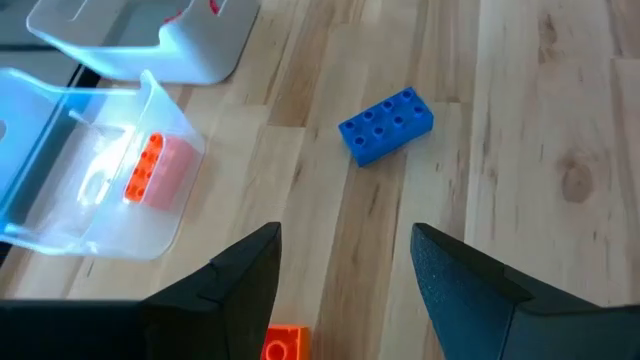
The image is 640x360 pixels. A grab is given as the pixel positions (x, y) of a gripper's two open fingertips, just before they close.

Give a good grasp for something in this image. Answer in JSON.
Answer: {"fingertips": [[359, 110], [425, 150]]}

